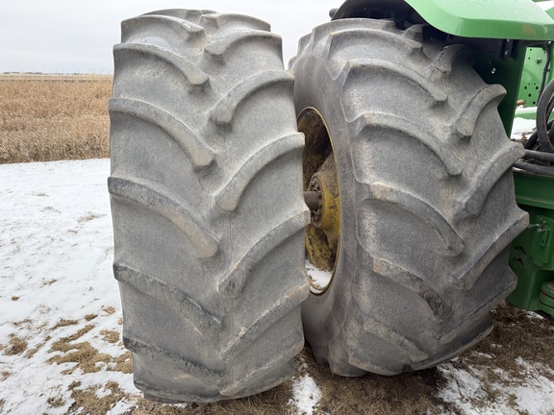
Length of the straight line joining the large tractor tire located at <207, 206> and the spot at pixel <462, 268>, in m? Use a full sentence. Taking depth into account, the large tractor tire located at <207, 206> and the spot at pixel <462, 268> are 1.35 m apart.
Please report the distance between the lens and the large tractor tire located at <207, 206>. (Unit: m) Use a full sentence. Seen from the camera, the large tractor tire located at <207, 206> lies at a depth of 2.77 m.
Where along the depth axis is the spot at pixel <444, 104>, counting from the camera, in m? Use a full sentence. The spot at pixel <444, 104> lies at roughly 2.99 m from the camera.
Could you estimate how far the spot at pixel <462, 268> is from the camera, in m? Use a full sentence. From where the picture was taken, the spot at pixel <462, 268> is about 2.94 m away.
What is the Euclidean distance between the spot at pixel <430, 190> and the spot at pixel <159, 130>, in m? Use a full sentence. The 3D distance between the spot at pixel <430, 190> and the spot at pixel <159, 130> comes to 1.41 m.
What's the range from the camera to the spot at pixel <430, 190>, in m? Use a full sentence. The spot at pixel <430, 190> sits 2.90 m from the camera.
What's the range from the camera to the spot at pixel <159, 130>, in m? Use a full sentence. Looking through the camera, the spot at pixel <159, 130> is about 2.85 m away.
